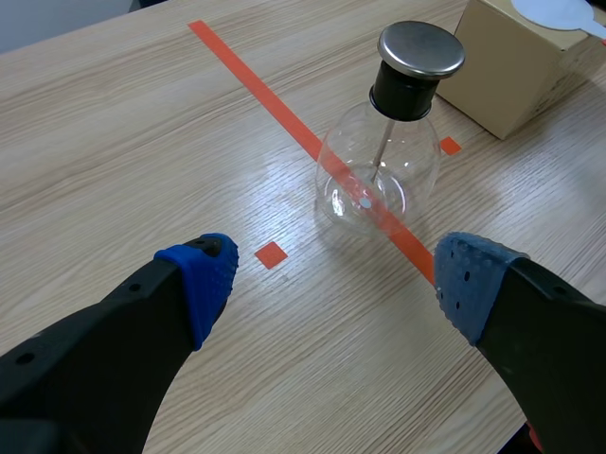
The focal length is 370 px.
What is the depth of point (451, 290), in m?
0.119
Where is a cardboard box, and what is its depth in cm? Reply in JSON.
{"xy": [523, 65], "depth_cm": 32.1}
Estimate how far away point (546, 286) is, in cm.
8.4
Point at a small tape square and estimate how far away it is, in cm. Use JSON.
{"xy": [270, 254], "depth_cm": 30.7}
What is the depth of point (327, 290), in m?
0.293
